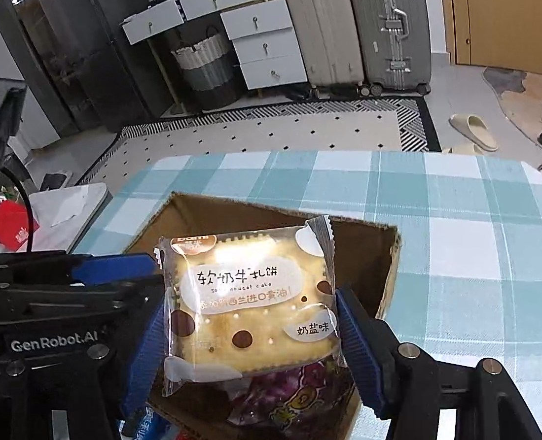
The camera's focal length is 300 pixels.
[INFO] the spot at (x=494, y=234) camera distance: 26 cm
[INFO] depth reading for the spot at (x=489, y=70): 143 cm
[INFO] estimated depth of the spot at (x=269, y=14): 125 cm
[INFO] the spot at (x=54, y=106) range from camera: 207 cm
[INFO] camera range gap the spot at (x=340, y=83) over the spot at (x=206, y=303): 135 cm
